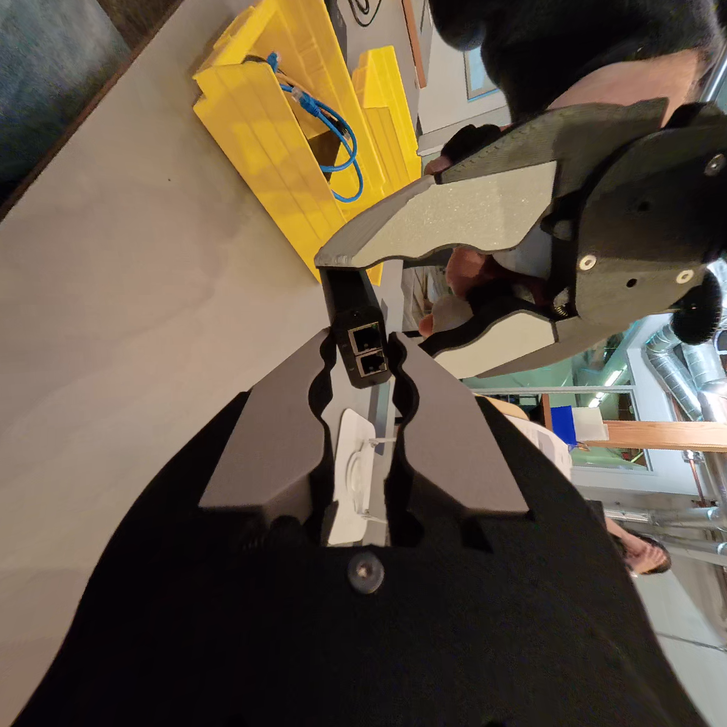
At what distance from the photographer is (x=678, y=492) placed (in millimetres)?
3066

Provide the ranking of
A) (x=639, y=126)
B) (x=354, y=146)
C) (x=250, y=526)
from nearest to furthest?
(x=250, y=526) → (x=639, y=126) → (x=354, y=146)

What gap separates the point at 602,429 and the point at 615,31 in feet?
6.050

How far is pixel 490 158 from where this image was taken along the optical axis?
0.102 meters

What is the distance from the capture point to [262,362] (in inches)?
14.98

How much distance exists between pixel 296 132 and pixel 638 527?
16.206 feet

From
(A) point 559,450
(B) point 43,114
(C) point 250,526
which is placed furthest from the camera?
(A) point 559,450

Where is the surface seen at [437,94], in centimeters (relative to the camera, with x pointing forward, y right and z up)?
(428.5, 104.5, 377.9)

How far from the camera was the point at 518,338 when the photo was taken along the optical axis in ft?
0.474

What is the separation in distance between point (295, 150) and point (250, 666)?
1.247ft

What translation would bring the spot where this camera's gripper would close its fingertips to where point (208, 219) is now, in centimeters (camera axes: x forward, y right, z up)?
(16.6, -16.2, 13.6)

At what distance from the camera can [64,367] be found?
0.674 ft

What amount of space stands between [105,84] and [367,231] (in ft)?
1.055

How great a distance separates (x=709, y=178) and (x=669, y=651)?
5.157 metres

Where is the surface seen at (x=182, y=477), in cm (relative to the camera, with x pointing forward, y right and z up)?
(6.9, -4.1, -2.6)

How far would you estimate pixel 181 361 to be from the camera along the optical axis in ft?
0.924

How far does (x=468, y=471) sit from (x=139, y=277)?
29.4 centimetres

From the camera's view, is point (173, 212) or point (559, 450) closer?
point (173, 212)

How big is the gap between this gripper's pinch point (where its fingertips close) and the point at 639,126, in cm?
12.1

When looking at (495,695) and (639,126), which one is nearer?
(495,695)

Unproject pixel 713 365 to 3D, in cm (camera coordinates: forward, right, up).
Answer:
(275.2, 315.9, -1.5)

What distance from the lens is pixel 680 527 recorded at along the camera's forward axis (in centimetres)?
303.4

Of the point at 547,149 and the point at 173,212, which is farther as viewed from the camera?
the point at 173,212

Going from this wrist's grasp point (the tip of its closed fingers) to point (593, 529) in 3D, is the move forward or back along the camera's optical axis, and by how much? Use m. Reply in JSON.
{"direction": "back", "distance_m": 0.093}

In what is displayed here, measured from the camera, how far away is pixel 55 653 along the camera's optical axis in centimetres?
19.3

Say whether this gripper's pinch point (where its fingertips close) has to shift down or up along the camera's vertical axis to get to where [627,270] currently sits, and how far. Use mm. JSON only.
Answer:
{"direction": "up", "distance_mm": 22}

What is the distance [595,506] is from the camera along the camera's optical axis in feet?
4.958
